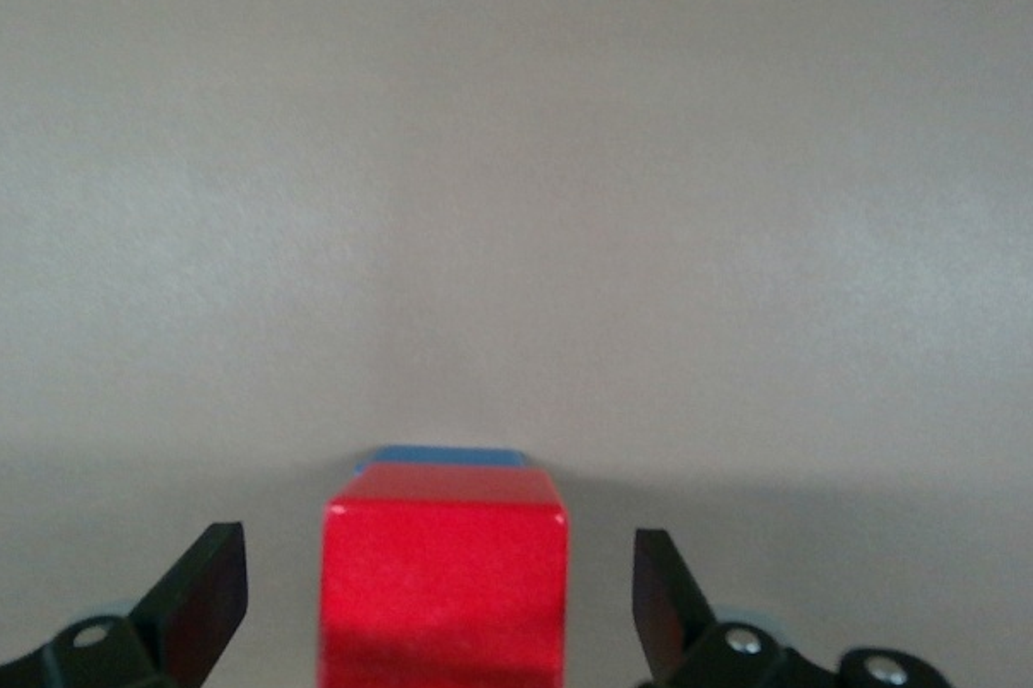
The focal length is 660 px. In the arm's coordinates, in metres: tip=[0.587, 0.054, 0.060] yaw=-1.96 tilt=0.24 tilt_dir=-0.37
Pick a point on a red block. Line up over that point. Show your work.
Red block: at (445, 603)
Spot straight below the gripper: (446, 545)
Error right in the picture ≈ 0.001 m
Error up in the picture ≈ -0.006 m
Picture right, in the arm's axes = (cos(yaw), sin(yaw)) = (cos(-1.96), sin(-1.96)) = (-0.379, -0.925)
Picture up, in the arm's axes = (-sin(yaw), cos(yaw)) = (0.925, -0.379)
Move = error right * picture right + error up * picture up = 0.001 * (-0.379, -0.925) + (-0.006) * (0.925, -0.379) = (-0.006, 0.001) m
Goal = tip + move = (0.587, 0.054) + (-0.006, 0.001) = (0.581, 0.055) m
Distance to move = sqrt((-0.006)^2 + 0.001^2) = 0.006 m
Lined up before the move (within 0.02 m)? 0.006 < 0.02, so yes
